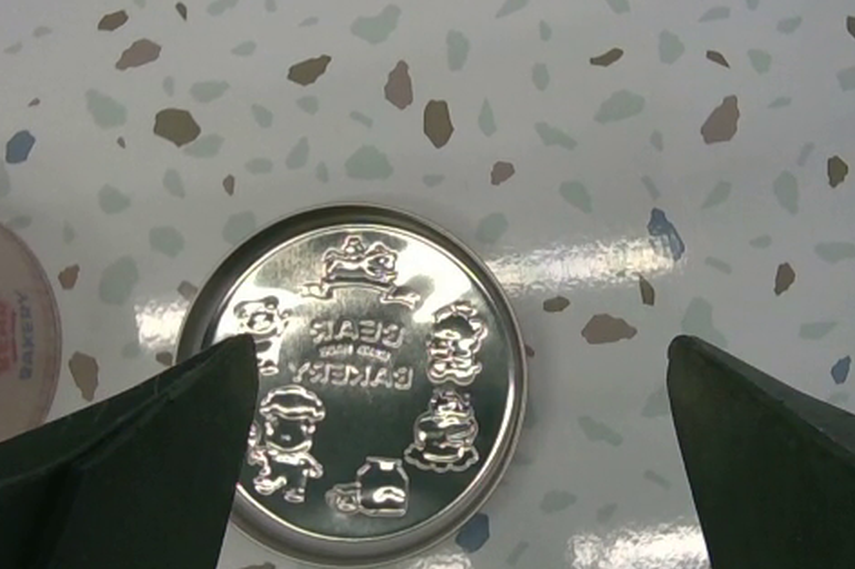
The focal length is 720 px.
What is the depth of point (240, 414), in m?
0.137
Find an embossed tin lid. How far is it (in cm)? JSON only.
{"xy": [390, 356], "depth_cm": 28.3}
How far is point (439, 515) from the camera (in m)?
0.272
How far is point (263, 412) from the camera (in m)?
0.284
